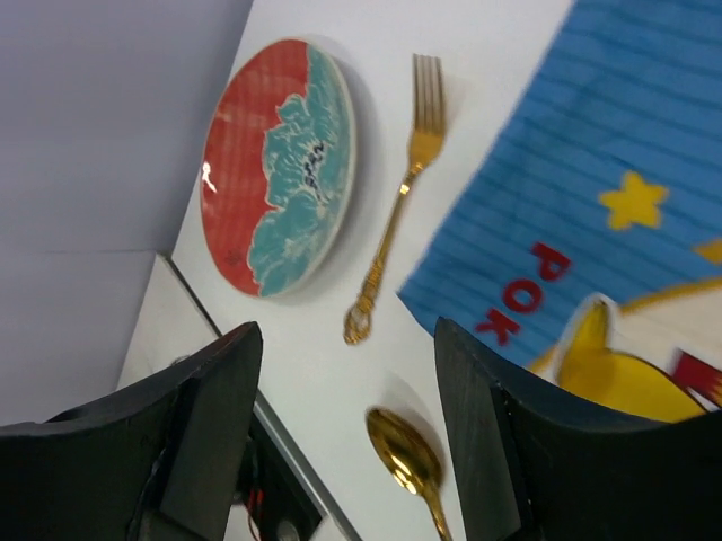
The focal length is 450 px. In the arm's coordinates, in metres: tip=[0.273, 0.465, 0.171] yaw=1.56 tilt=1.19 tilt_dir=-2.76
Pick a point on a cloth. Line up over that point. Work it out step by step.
Cloth: pixel (592, 197)
Where the gripper would land: (510, 334)
Gap right in the image ≈ 0.047 m
Gap up in the image ≈ 0.065 m
Image right, in the arm's axes = (cos(yaw), sin(yaw)) = (cos(1.56), sin(1.56)) = (0.011, 1.000)
Image up, in the arm's axes = (-sin(yaw), cos(yaw)) = (-1.000, 0.011)
Move = gap right × image right + gap up × image up = 0.047 × (0.011, 1.000) + 0.065 × (-1.000, 0.011) = (-0.064, 0.048) m
New position = tip + move = (0.273, 0.465) + (-0.064, 0.048) = (0.209, 0.513) m
Length of the move = √((-0.064)² + 0.048²) = 0.080 m
Lined up already (within 0.02 m)? 0.080 ≥ 0.02, so no
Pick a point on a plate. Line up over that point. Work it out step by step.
Plate: pixel (279, 158)
Where the gripper would land: (510, 334)
Gap right in the image ≈ -0.186 m
Gap up in the image ≈ 0.149 m
Image right, in the arm's axes = (cos(yaw), sin(yaw)) = (cos(1.56), sin(1.56)) = (0.011, 1.000)
Image up, in the arm's axes = (-sin(yaw), cos(yaw)) = (-1.000, 0.011)
Move = gap right × image right + gap up × image up = -0.186 × (0.011, 1.000) + 0.149 × (-1.000, 0.011) = (-0.151, -0.184) m
New position = tip + move = (0.273, 0.465) + (-0.151, -0.184) = (0.122, 0.281) m
Length of the move = √((-0.151)² + (-0.184)²) = 0.238 m
Lined up already (within 0.02 m)? 0.238 ≥ 0.02, so no
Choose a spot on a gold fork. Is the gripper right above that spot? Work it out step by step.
Gold fork: pixel (430, 107)
Where the gripper would land: (510, 334)
Gap right in the image ≈ -0.041 m
Gap up in the image ≈ 0.143 m
Image right, in the arm's axes = (cos(yaw), sin(yaw)) = (cos(1.56), sin(1.56)) = (0.011, 1.000)
Image up, in the arm's axes = (-sin(yaw), cos(yaw)) = (-1.000, 0.011)
Move = gap right × image right + gap up × image up = -0.041 × (0.011, 1.000) + 0.143 × (-1.000, 0.011) = (-0.143, -0.039) m
New position = tip + move = (0.273, 0.465) + (-0.143, -0.039) = (0.130, 0.426) m
Length of the move = √((-0.143)² + (-0.039)²) = 0.148 m
Lined up (within 0.02 m)? 0.148 ≥ 0.02, so no
